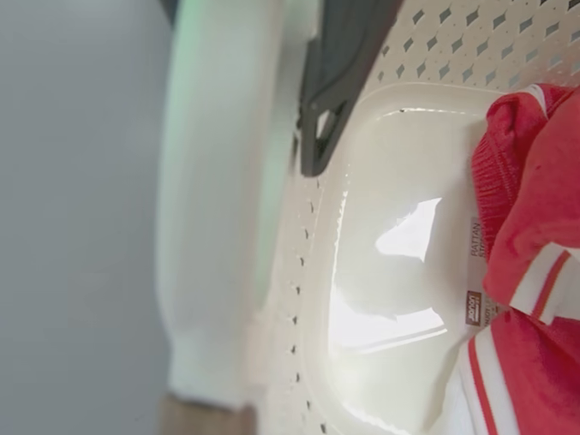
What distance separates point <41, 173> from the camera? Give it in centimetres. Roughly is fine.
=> 37 centimetres
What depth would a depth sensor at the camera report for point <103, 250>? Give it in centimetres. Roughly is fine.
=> 35 centimetres
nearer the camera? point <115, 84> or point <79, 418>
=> point <79, 418>
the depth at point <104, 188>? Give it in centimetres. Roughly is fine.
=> 37 centimetres
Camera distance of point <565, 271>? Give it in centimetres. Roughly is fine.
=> 18 centimetres
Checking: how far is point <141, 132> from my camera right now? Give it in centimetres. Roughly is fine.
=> 38 centimetres
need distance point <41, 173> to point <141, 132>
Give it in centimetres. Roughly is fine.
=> 9 centimetres
